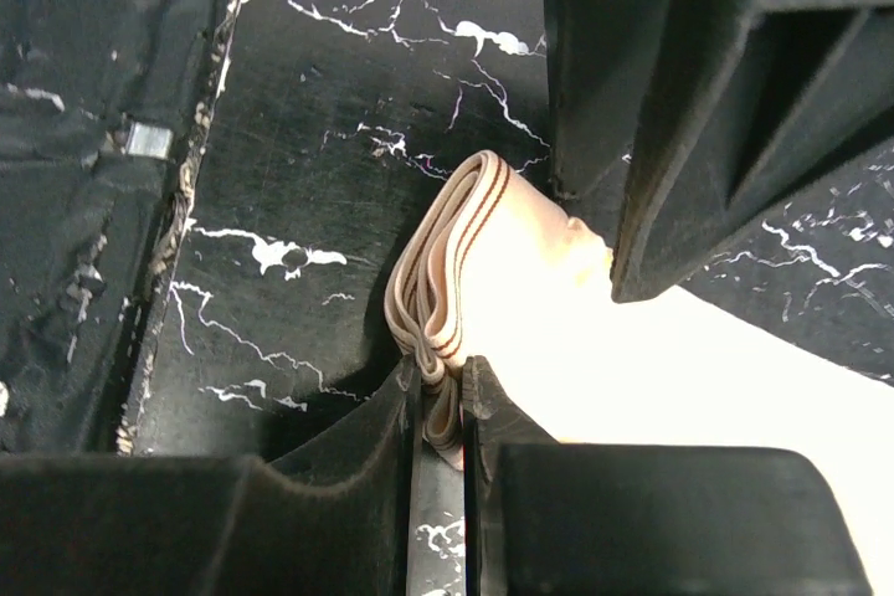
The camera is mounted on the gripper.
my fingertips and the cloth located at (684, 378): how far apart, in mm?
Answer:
93 mm
